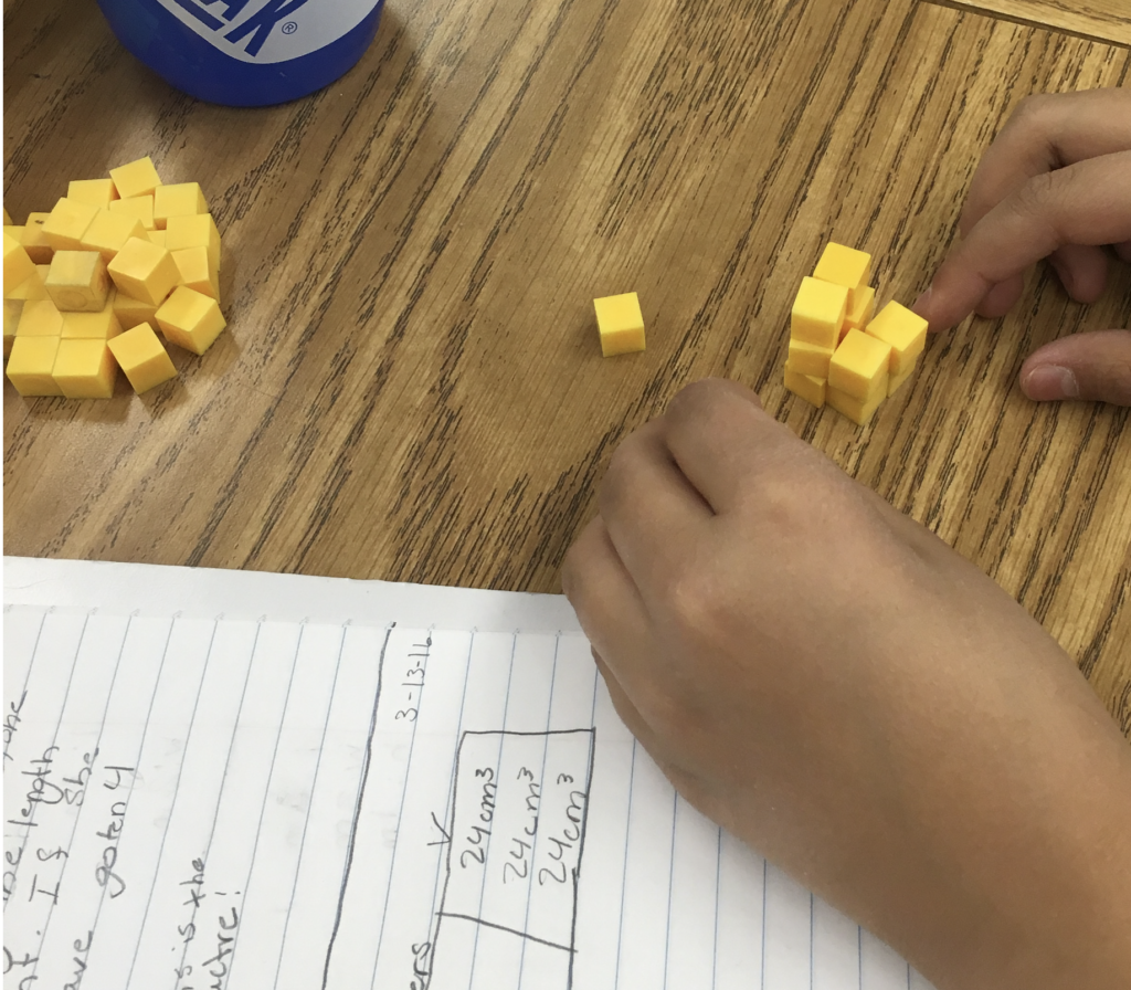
Measured across, the pile of yellow cubes seen at x=848, y=338 comes to 29 mm.
The segment joining the pile of yellow cubes seen at x=848, y=338 and the single yellow cube seen at x=899, y=335 has a length of 11 mm.
